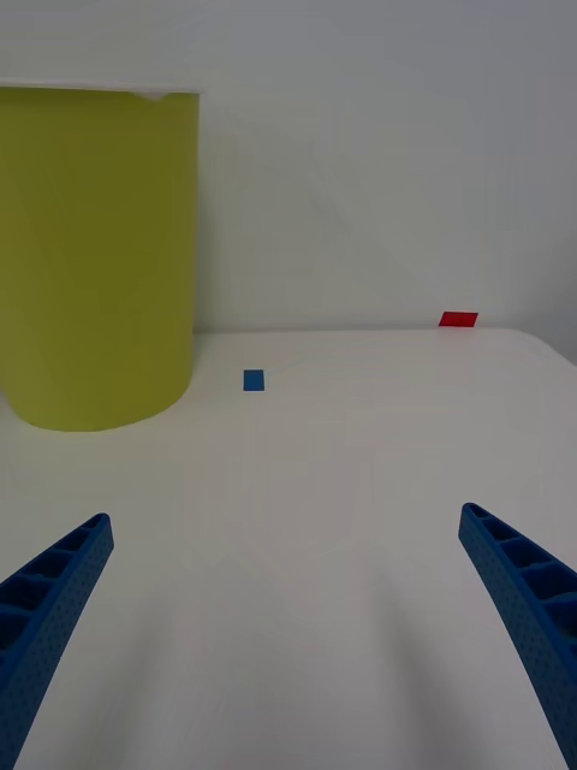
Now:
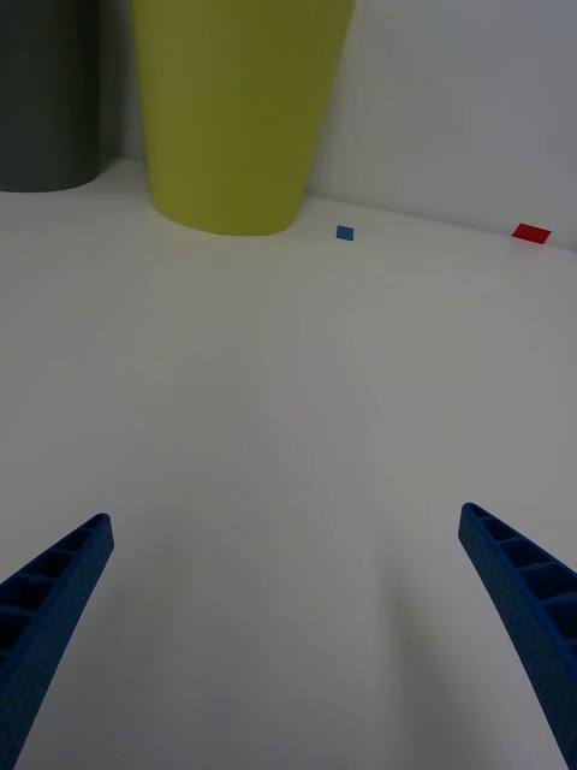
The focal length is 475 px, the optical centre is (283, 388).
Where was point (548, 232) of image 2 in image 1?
[476, 314]
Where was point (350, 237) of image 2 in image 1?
[260, 385]
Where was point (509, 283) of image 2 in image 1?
[453, 399]
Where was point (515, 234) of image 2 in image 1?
[442, 323]
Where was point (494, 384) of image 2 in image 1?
[483, 595]
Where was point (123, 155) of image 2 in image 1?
out of view
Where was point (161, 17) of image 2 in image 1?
out of view
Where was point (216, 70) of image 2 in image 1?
[32, 261]
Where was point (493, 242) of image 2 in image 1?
[421, 341]
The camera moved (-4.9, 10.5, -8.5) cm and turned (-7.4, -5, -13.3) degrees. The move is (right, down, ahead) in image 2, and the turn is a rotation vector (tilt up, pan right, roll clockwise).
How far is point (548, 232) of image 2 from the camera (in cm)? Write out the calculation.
Same point in image 1: (476, 314)
Lens distortion: small
Corrected for the turn = (476, 314) rotated by (7.4, 5, 13.3) degrees = (551, 301)
Disparity in y = 301 − 232 = 69 px
Pixels from centre = 301 − 388 = -87 px
Depth = (focal length × move down − pixels from centre × move ahead) / disparity = (475 × 10.5 − (-87) × (-8.5)) / 69 = (4987.5 − 739.5) / 69 = 4248 / 69 = 61.6 cm
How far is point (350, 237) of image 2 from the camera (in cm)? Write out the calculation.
Same point in image 1: (260, 385)
Lens distortion: small
Corrected for the turn = (260, 385) rotated by (7.4, 5, 13.3) degrees = (310, 323)
Disparity in y = 323 − 237 = 86 px
Pixels from centre = 323 − 388 = -65 px
Depth = (focal length × move down − pixels from centre × move ahead) / disparity = (475 × 10.5 − (-65) × (-8.5)) / 86 = (4987.5 − 552.5) / 86 = 4435 / 86 = 51.6 cm
